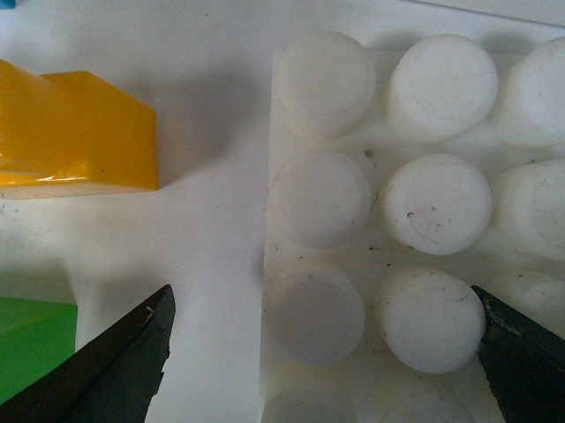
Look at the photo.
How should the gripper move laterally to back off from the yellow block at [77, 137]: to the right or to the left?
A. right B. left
A
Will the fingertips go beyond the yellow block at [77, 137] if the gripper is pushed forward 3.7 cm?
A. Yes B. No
A
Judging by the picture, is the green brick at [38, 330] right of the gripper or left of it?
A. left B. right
A
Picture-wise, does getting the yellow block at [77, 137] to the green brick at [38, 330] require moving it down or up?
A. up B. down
B
